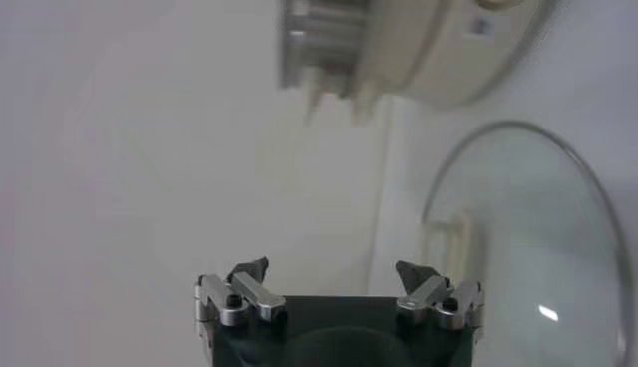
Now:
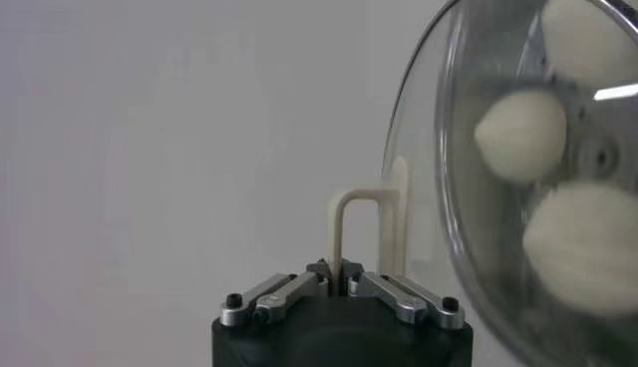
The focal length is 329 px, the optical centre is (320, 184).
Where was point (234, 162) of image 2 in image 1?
[157, 68]
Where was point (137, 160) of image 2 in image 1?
[73, 59]
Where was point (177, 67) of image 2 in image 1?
out of view
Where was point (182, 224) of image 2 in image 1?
[111, 116]
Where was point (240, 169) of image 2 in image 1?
[161, 74]
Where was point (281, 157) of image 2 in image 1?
[195, 66]
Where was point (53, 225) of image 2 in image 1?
out of view
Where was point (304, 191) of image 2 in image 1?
[212, 95]
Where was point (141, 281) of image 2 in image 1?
[72, 163]
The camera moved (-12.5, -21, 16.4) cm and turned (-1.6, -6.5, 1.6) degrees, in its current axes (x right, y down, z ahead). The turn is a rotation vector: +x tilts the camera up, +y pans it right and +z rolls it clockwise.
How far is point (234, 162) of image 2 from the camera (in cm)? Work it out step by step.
Match in image 1: (157, 68)
Lens distortion: small
Without the rotation = (157, 68) rotated by (1.6, 6.5, -1.6) degrees = (197, 67)
Parallax in y = 67 − 162 = -95 px
Pixels from centre = 67 − 184 = -117 px
Depth = (focal length × move down − pixels from centre × move ahead) ÷ parallax = (329 × (-21) − (-117) × 16.4) ÷ (-95) = (-6909 − (-1918.8)) ÷ (-95) = -4990.2 ÷ (-95) = 52.5 cm
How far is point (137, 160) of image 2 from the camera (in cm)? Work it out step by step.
Match in image 1: (73, 59)
Lens distortion: small
Without the rotation = (73, 59) rotated by (1.6, 6.5, -1.6) degrees = (122, 64)
Parallax in y = 64 − 160 = -96 px
Pixels from centre = 64 − 184 = -120 px
Depth = (focal length × move down − pixels from centre × move ahead) ÷ parallax = (329 × (-21) − (-120) × 16.4) ÷ (-96) = (-6909 − (-1968)) ÷ (-96) = -4941 ÷ (-96) = 51.5 cm
